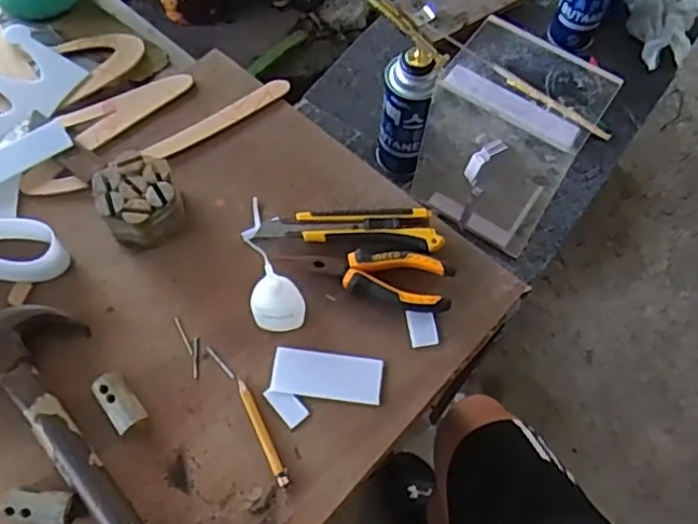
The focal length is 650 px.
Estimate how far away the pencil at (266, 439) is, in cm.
53.2
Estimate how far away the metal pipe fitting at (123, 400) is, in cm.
53.3
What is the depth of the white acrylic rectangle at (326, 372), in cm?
55.8
